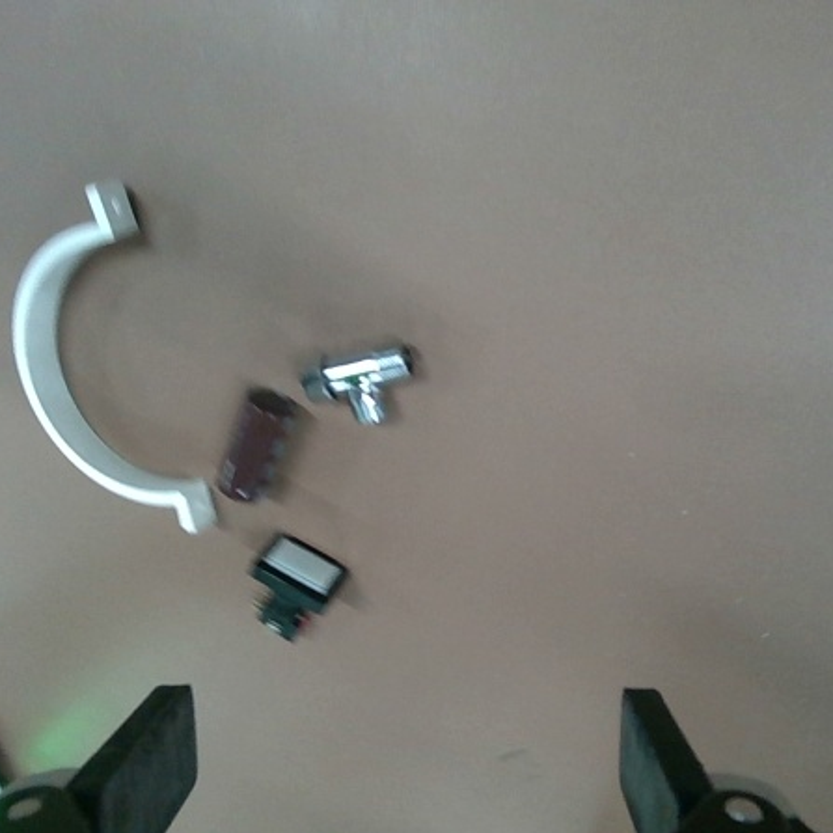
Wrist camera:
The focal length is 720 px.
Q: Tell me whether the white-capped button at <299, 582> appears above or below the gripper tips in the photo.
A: above
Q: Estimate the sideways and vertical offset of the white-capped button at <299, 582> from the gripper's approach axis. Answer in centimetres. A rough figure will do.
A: left 8 centimetres; down 3 centimetres
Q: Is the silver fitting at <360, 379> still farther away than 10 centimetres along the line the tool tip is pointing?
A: yep
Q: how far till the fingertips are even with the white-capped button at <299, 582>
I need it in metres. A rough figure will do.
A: 0.25 metres
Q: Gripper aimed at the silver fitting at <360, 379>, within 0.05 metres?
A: nope
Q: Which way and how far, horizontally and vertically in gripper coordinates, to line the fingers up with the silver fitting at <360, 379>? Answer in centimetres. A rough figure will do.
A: left 4 centimetres; up 8 centimetres
